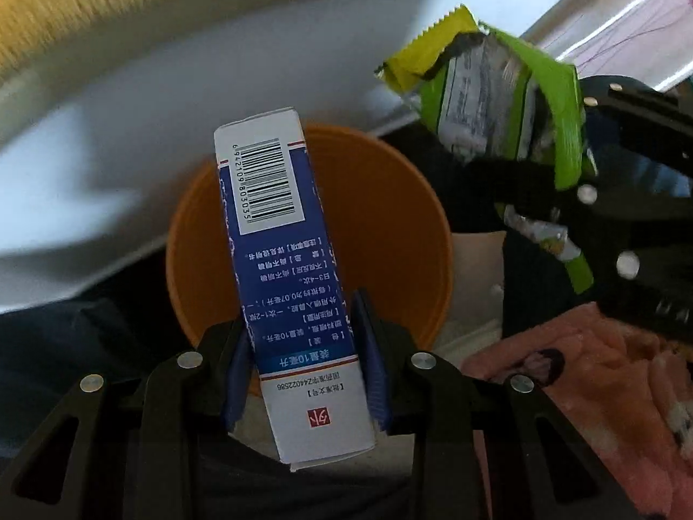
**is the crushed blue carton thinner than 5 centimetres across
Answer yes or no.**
Yes.

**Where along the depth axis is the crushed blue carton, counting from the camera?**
Approximately 10 centimetres.

